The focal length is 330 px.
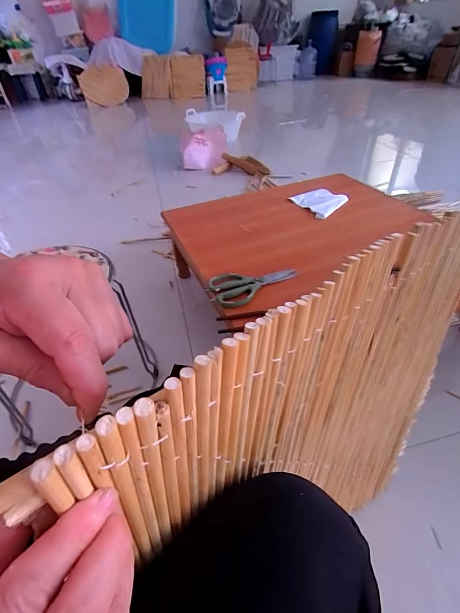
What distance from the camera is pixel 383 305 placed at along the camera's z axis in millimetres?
256

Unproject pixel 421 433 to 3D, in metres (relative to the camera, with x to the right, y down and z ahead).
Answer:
(0.395, 0.261, 0.671)

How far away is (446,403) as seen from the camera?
28.34 inches

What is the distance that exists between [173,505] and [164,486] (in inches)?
1.24

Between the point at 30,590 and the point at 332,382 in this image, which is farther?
the point at 332,382

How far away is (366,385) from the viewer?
0.33 meters

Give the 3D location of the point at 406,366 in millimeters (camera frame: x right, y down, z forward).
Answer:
(208, 71, 384)

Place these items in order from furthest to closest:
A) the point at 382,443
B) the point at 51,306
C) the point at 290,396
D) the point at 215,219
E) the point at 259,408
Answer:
the point at 215,219, the point at 382,443, the point at 290,396, the point at 259,408, the point at 51,306

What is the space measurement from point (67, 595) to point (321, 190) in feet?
3.58

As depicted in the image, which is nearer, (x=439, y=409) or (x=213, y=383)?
(x=213, y=383)

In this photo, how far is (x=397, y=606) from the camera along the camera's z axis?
1.614ft

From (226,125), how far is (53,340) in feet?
8.47

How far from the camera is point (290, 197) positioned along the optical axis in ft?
3.38

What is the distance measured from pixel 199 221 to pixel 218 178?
1.14 m

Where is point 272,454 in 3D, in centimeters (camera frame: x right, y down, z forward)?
(3.4, 11.9, 26.2)

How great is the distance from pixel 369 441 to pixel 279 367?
1.096 ft

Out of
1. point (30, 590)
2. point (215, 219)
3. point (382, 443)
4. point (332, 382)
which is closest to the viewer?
point (30, 590)

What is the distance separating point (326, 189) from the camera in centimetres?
103.1

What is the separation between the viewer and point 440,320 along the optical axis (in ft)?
1.26

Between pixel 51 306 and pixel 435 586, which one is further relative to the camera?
pixel 435 586

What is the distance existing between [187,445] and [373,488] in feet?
1.71

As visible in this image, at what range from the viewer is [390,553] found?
0.54 meters

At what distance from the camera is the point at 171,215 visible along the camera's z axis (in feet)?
3.22
